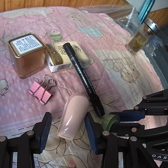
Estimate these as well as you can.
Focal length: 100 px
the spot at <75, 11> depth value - 15.2 inches.
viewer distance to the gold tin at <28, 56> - 4.1 inches.
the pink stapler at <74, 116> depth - 4.1 inches.
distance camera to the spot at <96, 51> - 9.7 inches.
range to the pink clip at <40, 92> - 4.9 inches.
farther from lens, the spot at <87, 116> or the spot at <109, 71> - The spot at <109, 71>.
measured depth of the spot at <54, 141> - 4.2 inches.
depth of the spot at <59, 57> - 5.9 inches.
